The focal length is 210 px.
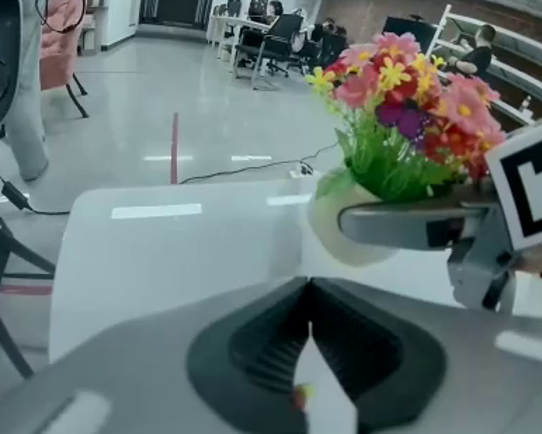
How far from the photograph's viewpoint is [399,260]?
0.323 meters

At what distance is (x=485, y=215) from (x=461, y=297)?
9.0 cm

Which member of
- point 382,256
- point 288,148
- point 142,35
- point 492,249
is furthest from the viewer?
point 142,35

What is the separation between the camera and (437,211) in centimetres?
11.2

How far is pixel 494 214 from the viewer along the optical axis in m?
0.088

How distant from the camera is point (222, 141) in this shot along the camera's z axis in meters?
1.260

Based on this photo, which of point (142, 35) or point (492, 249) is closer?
point (492, 249)

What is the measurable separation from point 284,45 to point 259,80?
0.678m

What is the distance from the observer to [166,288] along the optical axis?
0.752 ft

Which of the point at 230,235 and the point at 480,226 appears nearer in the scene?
the point at 480,226

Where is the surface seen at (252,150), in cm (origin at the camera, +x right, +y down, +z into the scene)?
(-12.3, -39.9, 125.6)

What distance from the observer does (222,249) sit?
280 mm

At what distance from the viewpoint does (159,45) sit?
305.9 cm

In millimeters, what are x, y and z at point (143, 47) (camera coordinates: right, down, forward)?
(-2412, -2836, 2796)

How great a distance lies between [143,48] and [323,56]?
3181mm

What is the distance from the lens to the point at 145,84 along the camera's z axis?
1.634 meters

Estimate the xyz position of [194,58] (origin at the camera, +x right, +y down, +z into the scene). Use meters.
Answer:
(-1.308, -2.410, 2.709)

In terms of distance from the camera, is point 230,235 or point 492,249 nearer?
point 492,249

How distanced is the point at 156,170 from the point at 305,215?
34.95 inches

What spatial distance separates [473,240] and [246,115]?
174.3cm

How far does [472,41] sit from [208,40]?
552.7 centimetres

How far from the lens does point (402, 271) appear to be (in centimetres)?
30.9

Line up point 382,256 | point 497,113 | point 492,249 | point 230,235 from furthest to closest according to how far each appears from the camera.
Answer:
1. point 497,113
2. point 230,235
3. point 382,256
4. point 492,249
